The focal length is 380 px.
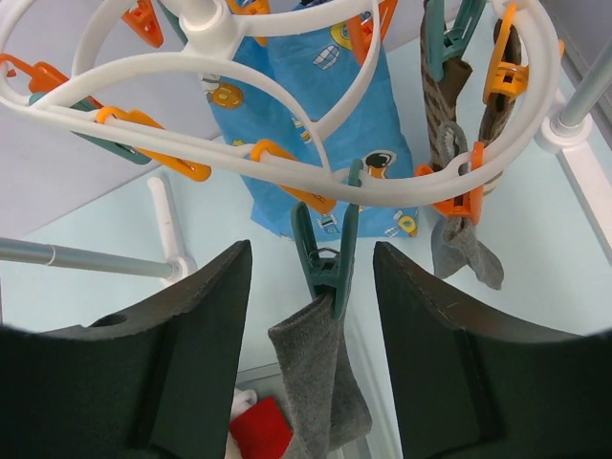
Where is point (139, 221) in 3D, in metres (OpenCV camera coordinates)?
(-0.307, -0.048, 0.699)

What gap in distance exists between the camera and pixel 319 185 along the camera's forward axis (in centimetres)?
13.3

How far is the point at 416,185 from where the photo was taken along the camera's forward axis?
12.8 centimetres

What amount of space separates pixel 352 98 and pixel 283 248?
18.83 inches

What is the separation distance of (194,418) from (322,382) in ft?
0.271

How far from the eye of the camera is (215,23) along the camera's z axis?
161 mm

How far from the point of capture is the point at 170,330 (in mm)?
75

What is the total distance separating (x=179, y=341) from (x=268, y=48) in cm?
25.9

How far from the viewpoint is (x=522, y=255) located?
19.50 inches

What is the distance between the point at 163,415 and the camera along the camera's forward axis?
0.235 feet

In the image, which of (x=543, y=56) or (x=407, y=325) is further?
(x=543, y=56)

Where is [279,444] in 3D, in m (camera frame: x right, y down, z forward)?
(-0.030, 0.265, 0.504)

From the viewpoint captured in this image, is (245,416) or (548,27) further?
(245,416)

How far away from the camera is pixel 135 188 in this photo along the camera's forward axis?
67.6 centimetres

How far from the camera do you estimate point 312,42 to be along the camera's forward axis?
0.261 meters

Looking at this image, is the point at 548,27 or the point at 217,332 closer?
the point at 217,332

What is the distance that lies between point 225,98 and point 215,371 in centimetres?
27.2
